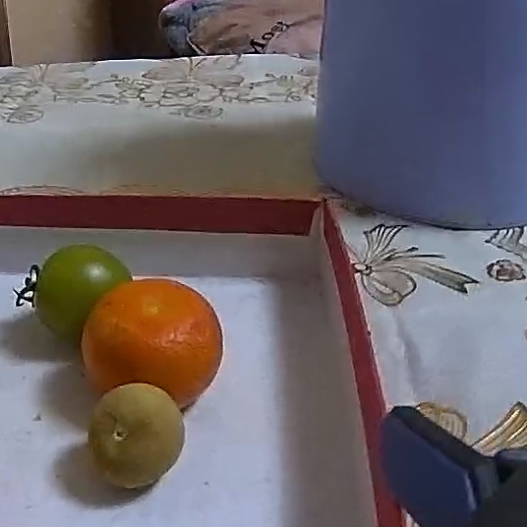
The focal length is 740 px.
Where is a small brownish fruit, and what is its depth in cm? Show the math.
Location: (135, 434)
Edges: (89, 422), (181, 452)
Apparent span = √((181 - 89)² + (452 - 422)²) = 97 px
Real span ≈ 2.6 cm
Distance from the camera = focal length × real span / apparent span = 740 × 2.6 / 97 = 19.8 cm
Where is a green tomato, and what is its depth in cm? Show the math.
Location: (82, 287)
Edges: (43, 323), (104, 249)
Apparent span = √((104 - 43)² + (323 - 249)²) = 96 px
Real span ≈ 3.3 cm
Distance from the camera = focal length × real span / apparent span = 740 × 3.3 / 96 = 25.4 cm
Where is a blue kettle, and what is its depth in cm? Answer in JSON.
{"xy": [456, 7], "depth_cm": 30.0}
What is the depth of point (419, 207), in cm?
33.5
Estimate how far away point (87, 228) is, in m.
0.290
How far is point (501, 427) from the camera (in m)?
0.210
